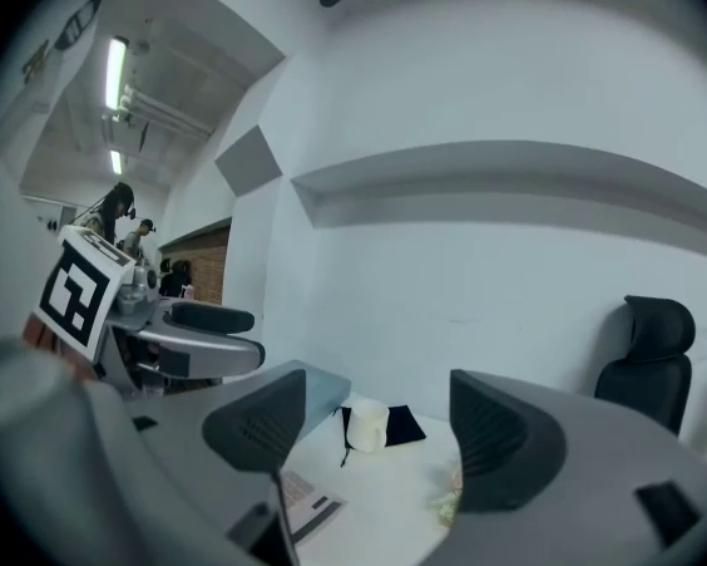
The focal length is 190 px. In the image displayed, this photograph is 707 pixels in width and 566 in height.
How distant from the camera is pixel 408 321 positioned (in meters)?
0.56

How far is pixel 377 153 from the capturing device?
1.495 feet

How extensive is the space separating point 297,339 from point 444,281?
59.7 cm

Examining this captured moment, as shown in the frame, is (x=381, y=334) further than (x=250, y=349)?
Yes

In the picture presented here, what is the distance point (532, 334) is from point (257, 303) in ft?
2.83

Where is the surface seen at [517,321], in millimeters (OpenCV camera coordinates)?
(432, 108, 396)

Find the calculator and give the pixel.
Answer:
(303, 502)

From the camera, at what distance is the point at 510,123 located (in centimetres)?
27.1

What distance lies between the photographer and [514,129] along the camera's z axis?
26.8 centimetres

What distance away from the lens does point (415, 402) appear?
1.699 feet

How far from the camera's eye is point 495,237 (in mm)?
433

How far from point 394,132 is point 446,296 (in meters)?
0.49

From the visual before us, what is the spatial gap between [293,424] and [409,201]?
0.63 metres

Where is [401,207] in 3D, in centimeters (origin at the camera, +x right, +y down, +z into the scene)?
(15.6, -24.8, 58.3)

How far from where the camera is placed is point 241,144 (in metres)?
0.59

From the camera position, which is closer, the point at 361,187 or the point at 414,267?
the point at 414,267

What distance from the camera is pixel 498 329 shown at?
1.385 ft

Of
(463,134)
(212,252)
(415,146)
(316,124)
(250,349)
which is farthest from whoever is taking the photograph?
(212,252)
